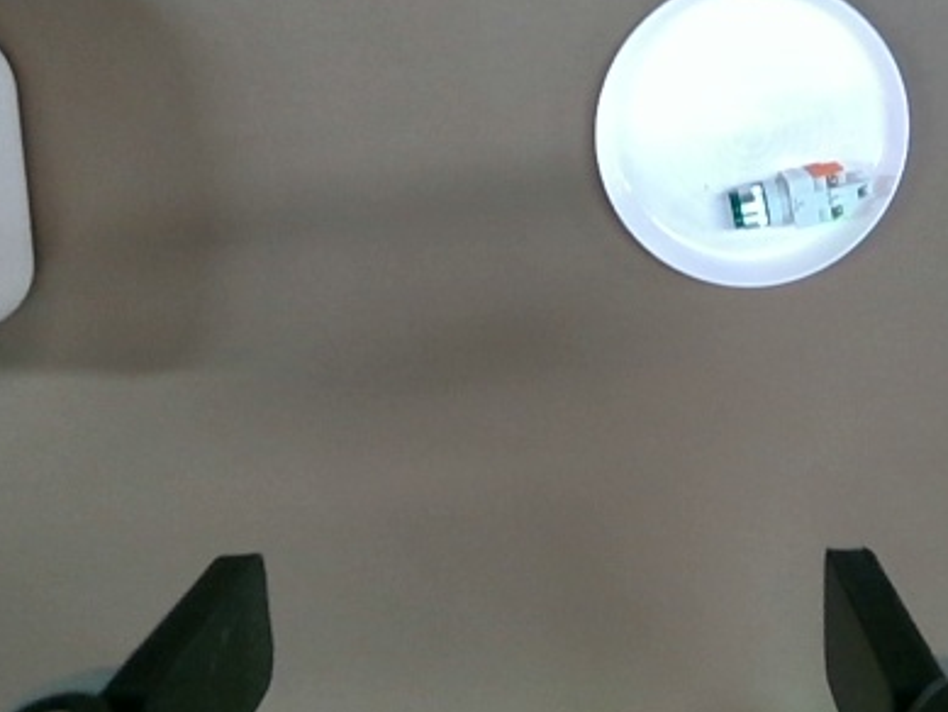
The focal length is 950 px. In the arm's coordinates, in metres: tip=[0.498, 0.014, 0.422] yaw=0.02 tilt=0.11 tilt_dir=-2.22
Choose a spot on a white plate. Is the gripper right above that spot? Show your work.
White plate: pixel (754, 76)
Where the gripper would land: (631, 186)
Offset right in the image ≈ 0.073 m
Offset up in the image ≈ 0.065 m
Image right, in the arm's axes = (cos(yaw), sin(yaw)) = (cos(0.02), sin(0.02)) = (1.000, 0.020)
Image up, in the arm's axes = (-sin(yaw), cos(yaw)) = (-0.020, 1.000)
Move = offset right · image right + offset up · image up = 0.073 · (1.000, 0.020) + 0.065 · (-0.020, 1.000) = (0.072, 0.066) m
Goal = tip + move = (0.498, 0.014) + (0.072, 0.066) = (0.570, 0.080) m
Distance to move = √(0.072² + 0.066²) = 0.098 m
Lined up (within 0.02 m)? 0.098 ≥ 0.02, so no
